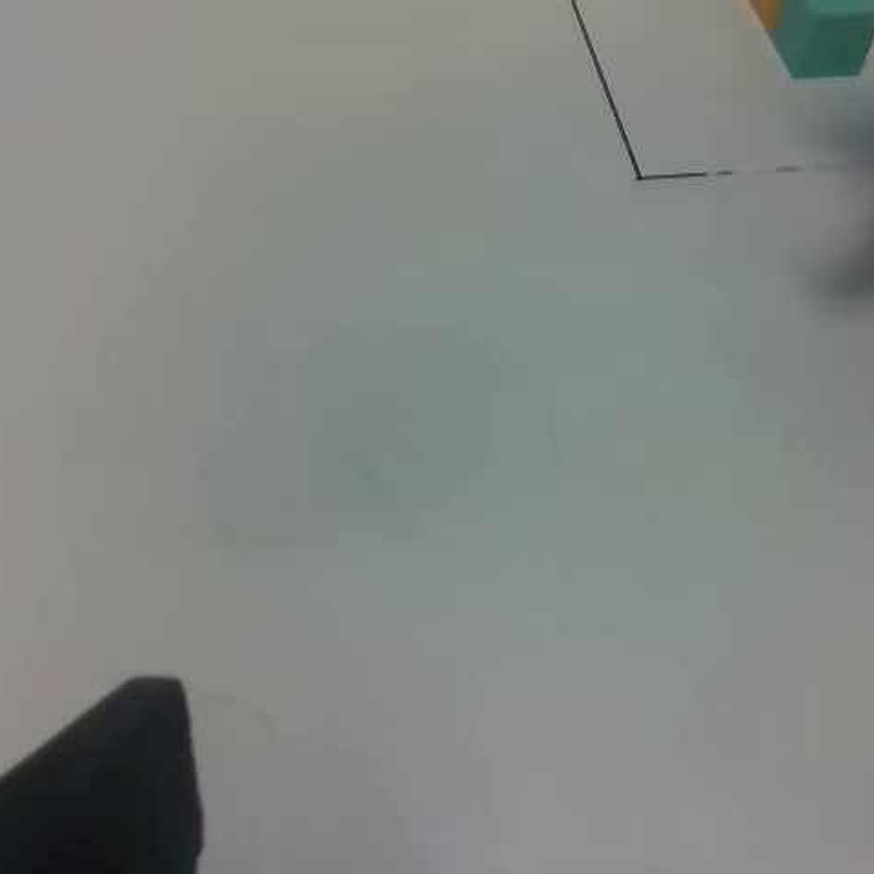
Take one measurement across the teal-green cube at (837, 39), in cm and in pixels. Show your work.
Physical span ≈ 5.3 cm
Edge pixels: (772, 39), (873, 39)
Apparent span = 873 - 772 = 101 px
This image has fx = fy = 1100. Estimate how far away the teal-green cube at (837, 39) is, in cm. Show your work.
Depth = focal length × physical span / apparent span = 1100 × 5.3 / 101 = 57.7 cm
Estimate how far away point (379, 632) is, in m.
0.38
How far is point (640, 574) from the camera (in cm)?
40.1
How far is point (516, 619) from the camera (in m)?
0.39
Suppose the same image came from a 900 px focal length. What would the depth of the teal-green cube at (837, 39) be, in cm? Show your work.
Depth = focal length × physical span / apparent span = 900 × 5.3 / 101 = 47.2 cm
